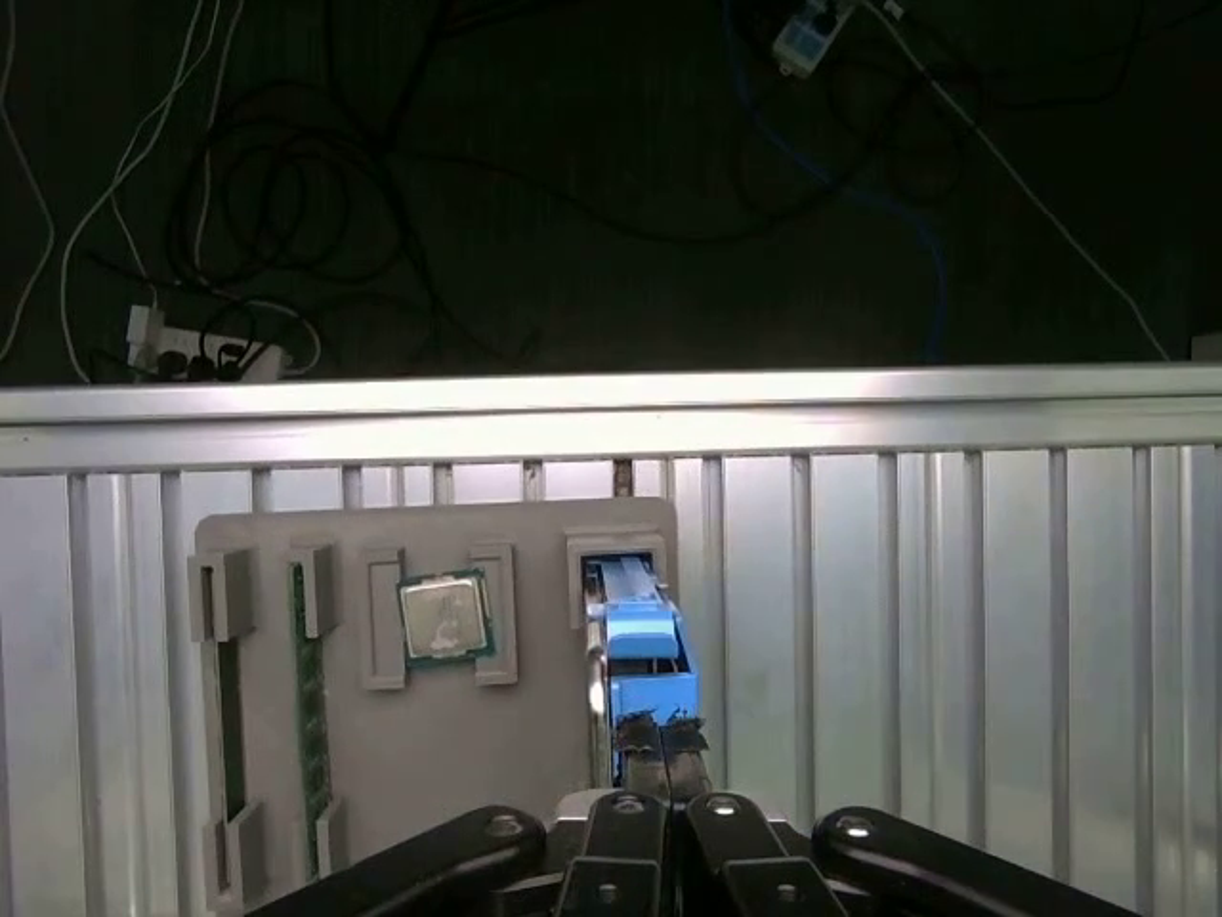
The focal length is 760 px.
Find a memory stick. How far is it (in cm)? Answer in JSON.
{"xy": [302, 686], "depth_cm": 30.2}
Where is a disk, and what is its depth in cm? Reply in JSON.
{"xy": [638, 640], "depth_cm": 18.3}
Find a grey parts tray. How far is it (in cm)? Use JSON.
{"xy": [535, 705], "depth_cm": 32.8}
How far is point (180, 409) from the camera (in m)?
0.327
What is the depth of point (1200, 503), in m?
0.345
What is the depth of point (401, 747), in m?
0.327
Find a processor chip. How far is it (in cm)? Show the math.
Position in the image: (445, 618)
Edge pixels: (439, 575), (450, 660)
Apparent size = √((450 - 439)² + (660 - 575)²) = 86 px
Actual size ≈ 3.6 cm
Distance from the camera = focal length · actual size / apparent size = 760 · 3.6 / 86 = 31.8 cm
